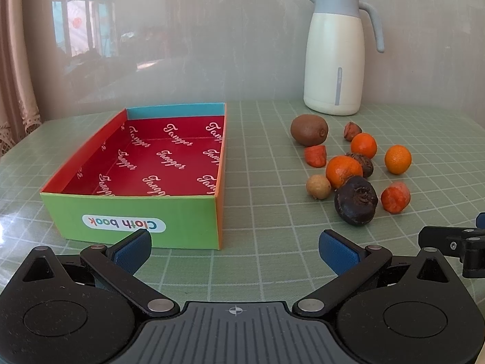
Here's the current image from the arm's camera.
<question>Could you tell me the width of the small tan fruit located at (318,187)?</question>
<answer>0.027 metres</answer>
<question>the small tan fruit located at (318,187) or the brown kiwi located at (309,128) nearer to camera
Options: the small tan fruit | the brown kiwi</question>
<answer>the small tan fruit</answer>
